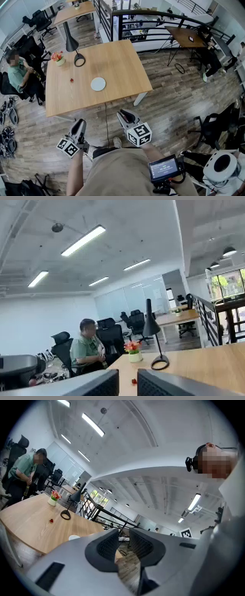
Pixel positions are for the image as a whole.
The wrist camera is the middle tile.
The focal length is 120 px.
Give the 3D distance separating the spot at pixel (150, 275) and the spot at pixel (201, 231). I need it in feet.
9.4
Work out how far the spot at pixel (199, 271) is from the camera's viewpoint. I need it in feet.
19.7
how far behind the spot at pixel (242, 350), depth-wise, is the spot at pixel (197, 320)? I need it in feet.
4.7
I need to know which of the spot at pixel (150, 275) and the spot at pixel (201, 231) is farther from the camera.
spot at pixel (150, 275)
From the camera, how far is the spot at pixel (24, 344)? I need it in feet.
13.1
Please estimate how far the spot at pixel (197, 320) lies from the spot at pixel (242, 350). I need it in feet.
5.0
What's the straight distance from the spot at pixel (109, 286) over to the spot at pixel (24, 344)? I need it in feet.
15.1
